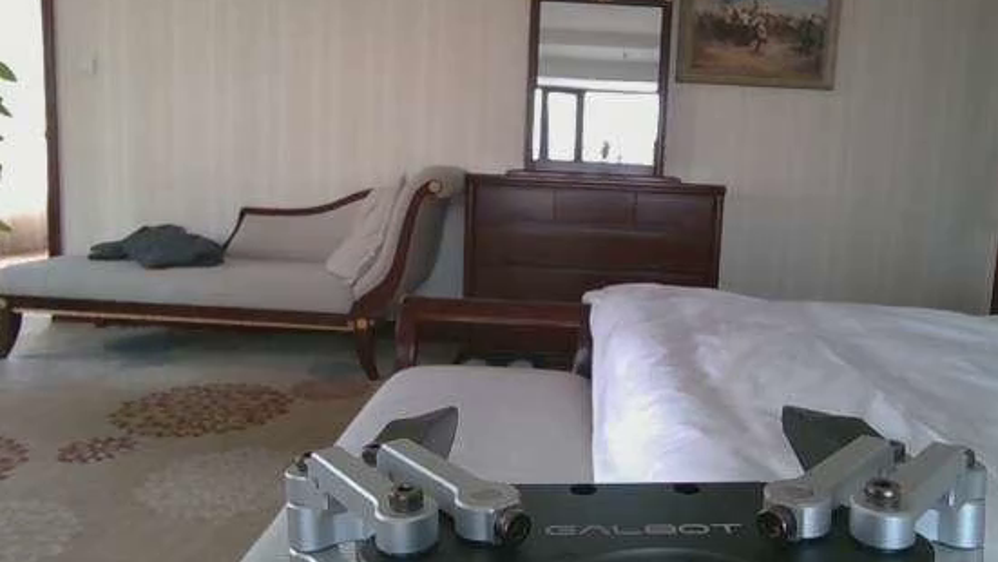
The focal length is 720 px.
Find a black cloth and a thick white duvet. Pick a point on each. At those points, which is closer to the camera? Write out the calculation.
Black cloth: pixel (163, 247), depth ~ 307.0 cm
Thick white duvet: pixel (698, 367), depth ~ 111.7 cm
Compare the depths: 111.7 < 307.0
Answer: thick white duvet
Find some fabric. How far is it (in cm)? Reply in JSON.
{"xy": [296, 285], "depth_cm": 291.5}
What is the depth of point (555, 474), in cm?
106.9
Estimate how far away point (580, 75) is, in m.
3.470
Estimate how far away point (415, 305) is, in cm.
169.3
